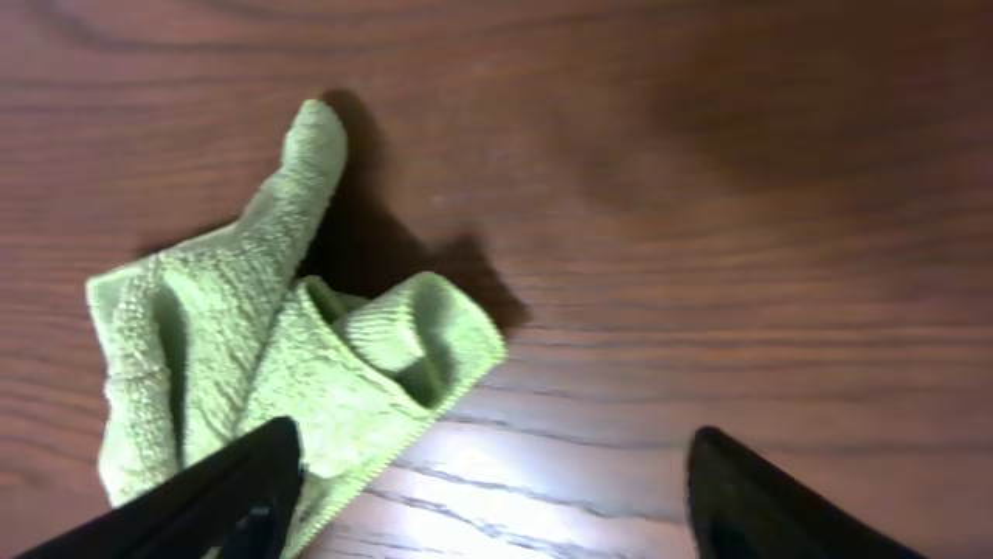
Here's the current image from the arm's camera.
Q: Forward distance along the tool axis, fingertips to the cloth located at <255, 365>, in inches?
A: 2.8 in
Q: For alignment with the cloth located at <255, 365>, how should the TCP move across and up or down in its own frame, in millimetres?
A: left 81 mm / down 27 mm
